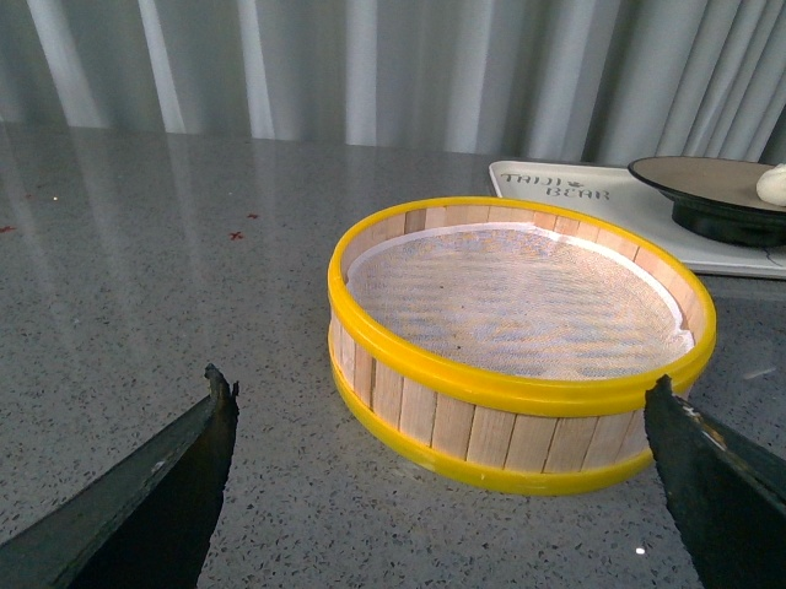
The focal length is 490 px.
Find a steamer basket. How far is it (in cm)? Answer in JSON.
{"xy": [484, 428], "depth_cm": 21.6}
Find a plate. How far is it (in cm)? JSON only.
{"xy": [703, 207], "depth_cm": 47.4}
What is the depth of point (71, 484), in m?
0.227
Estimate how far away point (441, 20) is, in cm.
65.9
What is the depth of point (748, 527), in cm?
7.4
